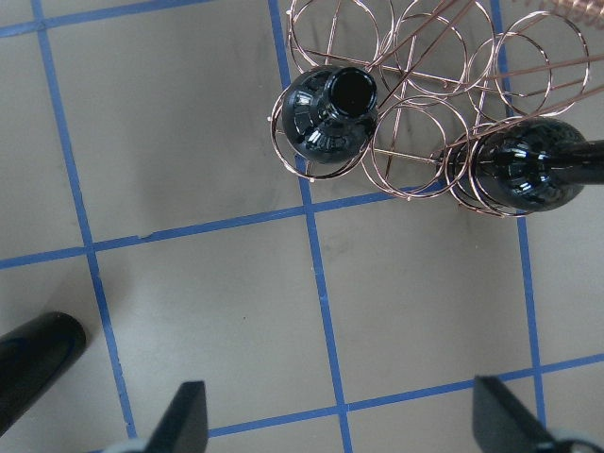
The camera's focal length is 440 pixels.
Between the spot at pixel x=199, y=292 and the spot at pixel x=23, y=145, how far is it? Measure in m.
0.242 m
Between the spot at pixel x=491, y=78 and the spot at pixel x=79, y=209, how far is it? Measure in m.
0.462 m
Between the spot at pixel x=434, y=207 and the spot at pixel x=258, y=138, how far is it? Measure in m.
0.210 m
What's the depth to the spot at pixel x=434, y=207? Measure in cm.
49.3 cm
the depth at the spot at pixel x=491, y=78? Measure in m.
0.465 m
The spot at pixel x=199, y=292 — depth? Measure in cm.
49.1 cm
